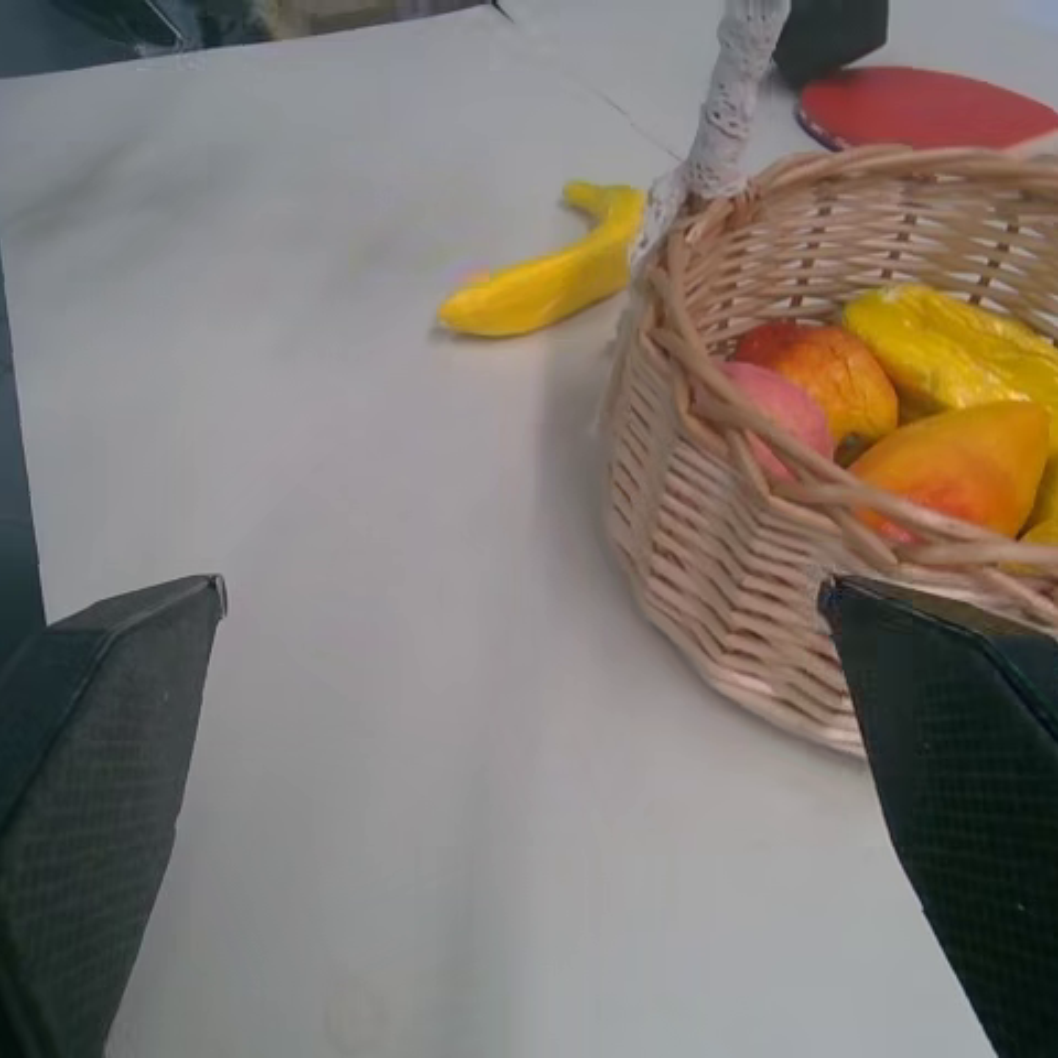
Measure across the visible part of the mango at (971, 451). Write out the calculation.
Physical size ≈ 4.4 cm
Opposite edges: (903, 427), (1040, 476)
Size in pixels = sqrt((1040 - 903)^2 + (476 - 427)^2) = 145 px
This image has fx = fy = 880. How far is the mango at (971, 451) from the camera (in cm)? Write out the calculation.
Distance from the camera = focal length * physical size / size in pixels = 880 * 4.4 / 145 = 26.7 cm
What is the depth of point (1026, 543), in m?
0.20
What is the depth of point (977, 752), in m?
0.07
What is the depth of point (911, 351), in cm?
31.7
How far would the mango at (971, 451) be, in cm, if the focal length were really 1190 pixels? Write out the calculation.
Distance from the camera = focal length * physical size / size in pixels = 1190 * 4.4 / 145 = 36.1 cm
